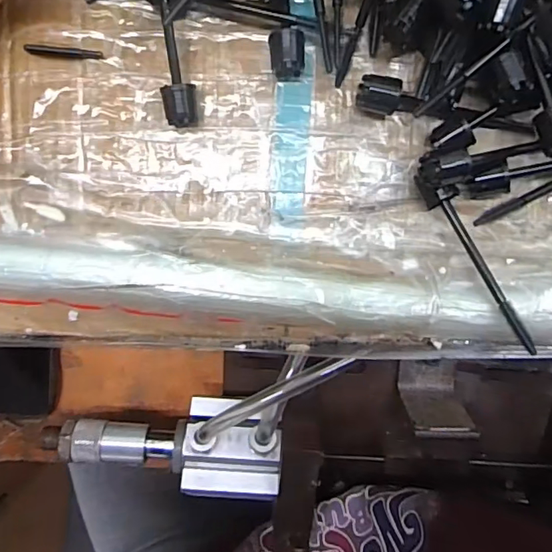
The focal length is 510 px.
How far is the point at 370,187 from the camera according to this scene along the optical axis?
229 mm

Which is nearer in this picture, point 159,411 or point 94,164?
point 94,164

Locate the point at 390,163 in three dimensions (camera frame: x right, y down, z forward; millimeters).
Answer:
(51, -50, 229)

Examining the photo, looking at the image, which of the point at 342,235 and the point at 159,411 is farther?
the point at 159,411

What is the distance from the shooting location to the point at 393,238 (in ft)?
0.741

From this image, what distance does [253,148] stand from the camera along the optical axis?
227 mm

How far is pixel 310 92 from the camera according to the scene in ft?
0.740

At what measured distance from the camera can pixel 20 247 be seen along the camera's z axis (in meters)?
0.219

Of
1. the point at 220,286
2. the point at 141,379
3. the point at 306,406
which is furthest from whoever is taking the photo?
the point at 141,379

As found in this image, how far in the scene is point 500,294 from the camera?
8.34 inches

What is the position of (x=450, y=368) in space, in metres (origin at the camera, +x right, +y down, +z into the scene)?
(0.107, 0.056, 0.314)

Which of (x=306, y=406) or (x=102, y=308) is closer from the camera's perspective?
(x=102, y=308)

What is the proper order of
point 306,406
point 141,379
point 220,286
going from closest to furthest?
point 220,286 < point 306,406 < point 141,379

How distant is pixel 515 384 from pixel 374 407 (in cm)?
9.0

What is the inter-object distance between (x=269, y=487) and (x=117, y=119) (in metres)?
0.198

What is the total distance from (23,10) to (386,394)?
0.281m

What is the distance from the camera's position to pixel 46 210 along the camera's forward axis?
225 mm

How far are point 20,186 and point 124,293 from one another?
6.7 centimetres

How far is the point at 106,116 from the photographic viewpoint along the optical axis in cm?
22.7

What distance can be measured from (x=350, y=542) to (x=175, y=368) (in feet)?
0.527

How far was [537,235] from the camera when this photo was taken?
0.751 feet

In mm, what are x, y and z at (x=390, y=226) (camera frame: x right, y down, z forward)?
(50, -22, 226)

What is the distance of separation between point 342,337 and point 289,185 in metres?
0.071
